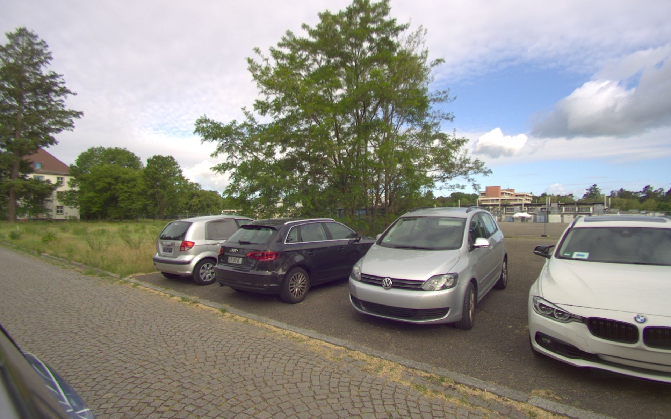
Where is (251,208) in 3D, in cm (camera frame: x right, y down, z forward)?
(-288, 0, 1278)

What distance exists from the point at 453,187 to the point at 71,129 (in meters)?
61.3

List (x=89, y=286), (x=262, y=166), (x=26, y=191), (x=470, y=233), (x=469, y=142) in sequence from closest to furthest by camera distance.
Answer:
(x=470, y=233) < (x=89, y=286) < (x=262, y=166) < (x=469, y=142) < (x=26, y=191)

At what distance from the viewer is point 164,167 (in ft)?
191

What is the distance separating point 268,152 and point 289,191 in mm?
2457

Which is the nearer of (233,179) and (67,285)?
(67,285)

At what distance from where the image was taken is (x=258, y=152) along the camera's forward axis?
39.6 feet

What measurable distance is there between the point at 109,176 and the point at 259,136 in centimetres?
6404

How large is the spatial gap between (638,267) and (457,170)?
46.7ft

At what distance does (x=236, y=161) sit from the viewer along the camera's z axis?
41.6ft

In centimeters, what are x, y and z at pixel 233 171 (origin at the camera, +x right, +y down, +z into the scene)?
(-307, -115, 1111)

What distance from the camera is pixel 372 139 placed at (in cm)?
1247

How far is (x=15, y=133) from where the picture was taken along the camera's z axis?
54.5 metres

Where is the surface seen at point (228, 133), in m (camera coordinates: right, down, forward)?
(-3.57, -2.55, 12.28)

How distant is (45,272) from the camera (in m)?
10.1

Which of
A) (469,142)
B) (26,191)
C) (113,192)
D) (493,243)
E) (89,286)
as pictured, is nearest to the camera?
(493,243)

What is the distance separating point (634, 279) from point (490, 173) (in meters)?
12.4

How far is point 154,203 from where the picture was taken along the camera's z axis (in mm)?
60387

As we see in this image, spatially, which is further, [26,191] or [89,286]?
[26,191]

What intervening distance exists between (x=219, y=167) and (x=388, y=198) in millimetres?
9512

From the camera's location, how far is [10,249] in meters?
18.1

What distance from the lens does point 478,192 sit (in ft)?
53.0

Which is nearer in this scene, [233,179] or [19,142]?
[233,179]
